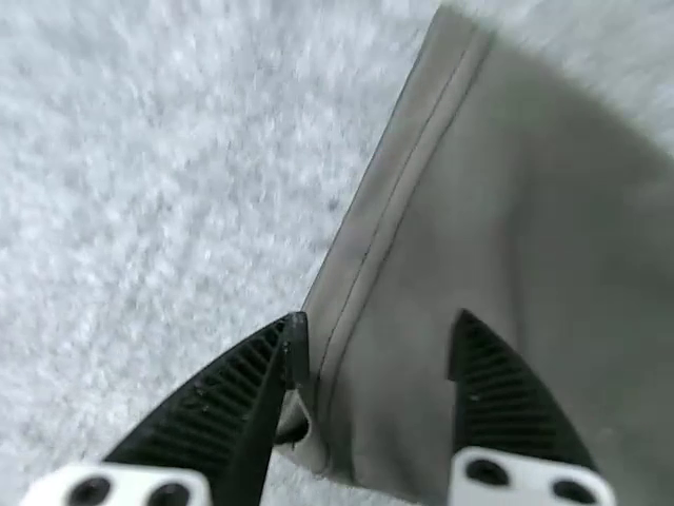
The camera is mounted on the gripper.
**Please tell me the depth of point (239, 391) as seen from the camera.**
~9.7 cm.

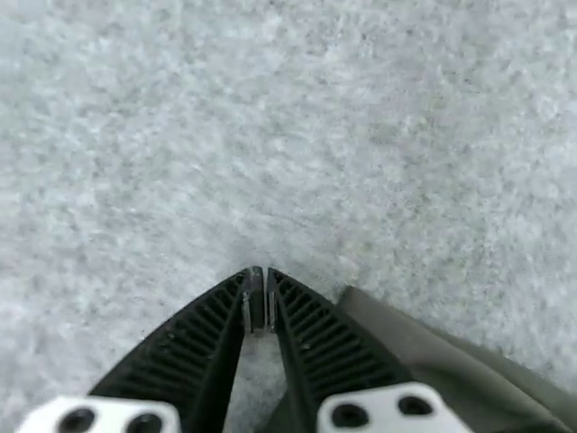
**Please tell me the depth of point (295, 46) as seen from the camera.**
~12.2 cm.

